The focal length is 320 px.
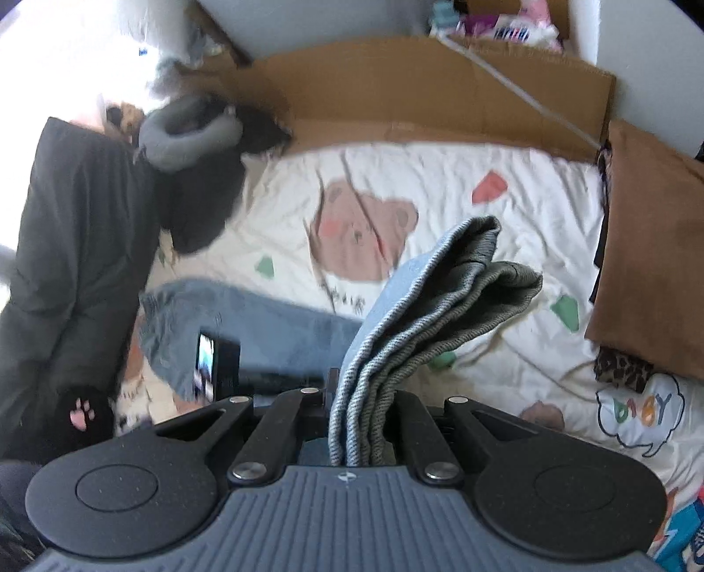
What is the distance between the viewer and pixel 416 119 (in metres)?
0.606

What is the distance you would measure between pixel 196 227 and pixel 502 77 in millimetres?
703

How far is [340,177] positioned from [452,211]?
23.9cm

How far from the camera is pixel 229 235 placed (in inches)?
26.99

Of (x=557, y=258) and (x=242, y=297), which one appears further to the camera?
(x=242, y=297)

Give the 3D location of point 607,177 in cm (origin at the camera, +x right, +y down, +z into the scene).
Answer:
(36.4, -17.4, 33.1)

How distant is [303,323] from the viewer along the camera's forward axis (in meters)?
0.541

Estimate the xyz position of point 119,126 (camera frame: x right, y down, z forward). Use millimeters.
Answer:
(-616, -470, 625)

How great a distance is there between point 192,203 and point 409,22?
2.024 ft

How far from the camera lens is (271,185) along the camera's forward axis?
69.0 centimetres

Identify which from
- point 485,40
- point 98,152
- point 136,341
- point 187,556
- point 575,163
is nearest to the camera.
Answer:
point 187,556

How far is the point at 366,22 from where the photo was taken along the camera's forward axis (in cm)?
44.0

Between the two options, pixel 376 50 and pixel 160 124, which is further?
pixel 160 124

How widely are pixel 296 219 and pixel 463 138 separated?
0.372m

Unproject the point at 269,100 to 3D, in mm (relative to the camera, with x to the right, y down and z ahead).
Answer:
(-208, -527, 731)

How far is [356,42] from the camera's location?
0.469 metres

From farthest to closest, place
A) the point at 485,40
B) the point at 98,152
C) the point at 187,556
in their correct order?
the point at 98,152 > the point at 485,40 > the point at 187,556

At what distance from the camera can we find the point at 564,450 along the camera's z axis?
56 millimetres

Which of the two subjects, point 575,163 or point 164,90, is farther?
point 164,90

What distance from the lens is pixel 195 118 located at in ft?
2.406

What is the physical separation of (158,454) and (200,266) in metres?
0.716

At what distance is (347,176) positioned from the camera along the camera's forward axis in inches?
24.42

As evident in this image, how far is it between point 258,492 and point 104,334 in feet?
2.933
